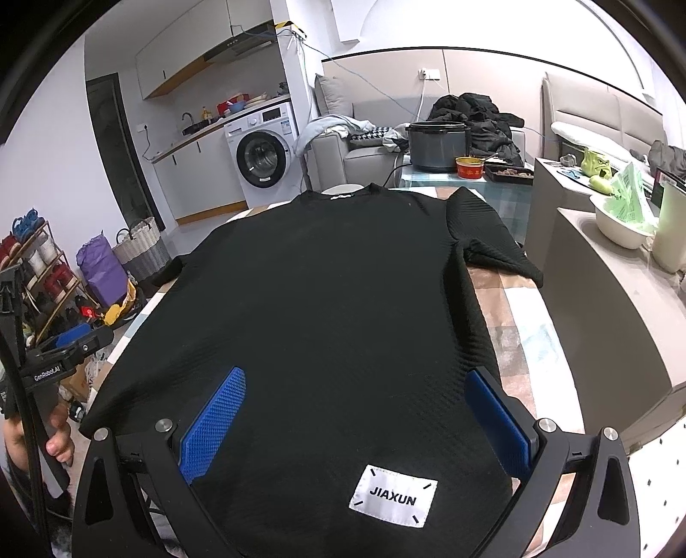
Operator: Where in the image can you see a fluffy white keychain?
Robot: The camera can't see the fluffy white keychain from here.
Operator: At which pixel can you see any table, and how far away, in cm?
Robot: (514, 326), 27 cm
Operator: How far from the camera would you say the dark cooker pot is (cm)? A rough figure will do.
Robot: 101 cm
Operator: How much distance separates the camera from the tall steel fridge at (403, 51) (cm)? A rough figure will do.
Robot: This photo doesn't show any tall steel fridge.
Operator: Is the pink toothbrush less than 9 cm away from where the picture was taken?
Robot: No pink toothbrush in view, so I can't say.
Operator: Give a pixel on a red bowl, and its distance along the optical axis in cm.
Robot: (469, 166), 94 cm
